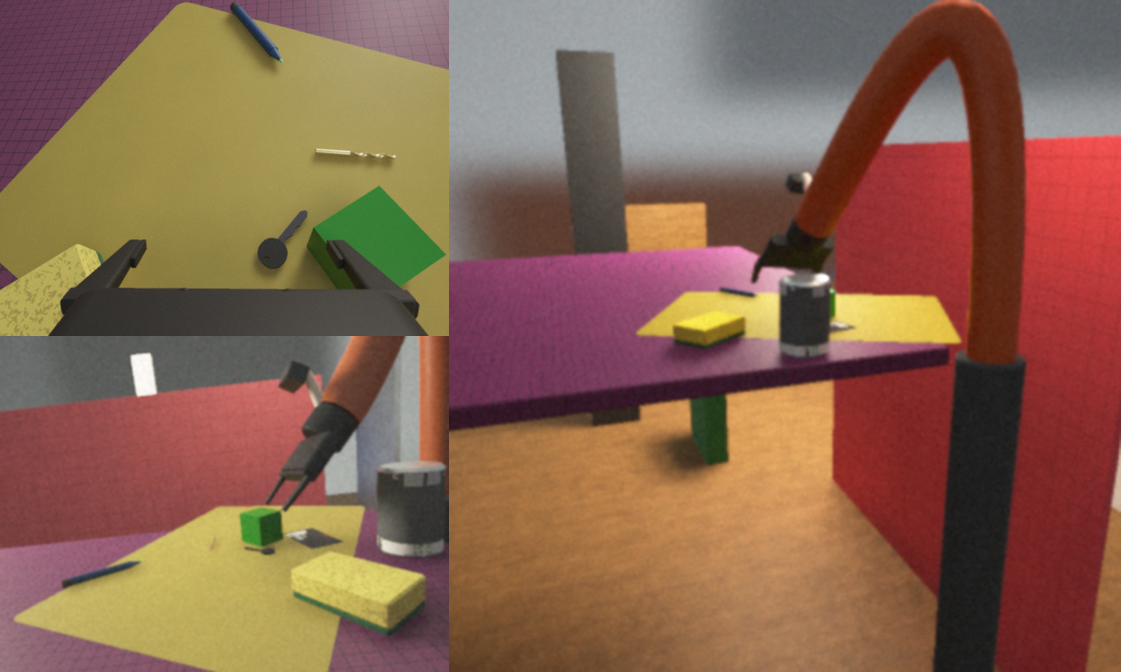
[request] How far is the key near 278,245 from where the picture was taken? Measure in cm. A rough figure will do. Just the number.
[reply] 21
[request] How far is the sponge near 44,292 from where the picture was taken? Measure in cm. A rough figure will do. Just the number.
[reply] 19
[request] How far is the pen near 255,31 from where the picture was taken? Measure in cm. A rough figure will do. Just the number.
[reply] 31
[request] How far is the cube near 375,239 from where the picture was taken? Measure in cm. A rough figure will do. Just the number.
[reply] 16
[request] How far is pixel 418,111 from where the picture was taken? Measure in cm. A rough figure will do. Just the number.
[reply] 25
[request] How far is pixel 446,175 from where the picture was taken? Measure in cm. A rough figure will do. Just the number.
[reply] 22
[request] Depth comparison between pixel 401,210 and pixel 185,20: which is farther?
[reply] pixel 185,20
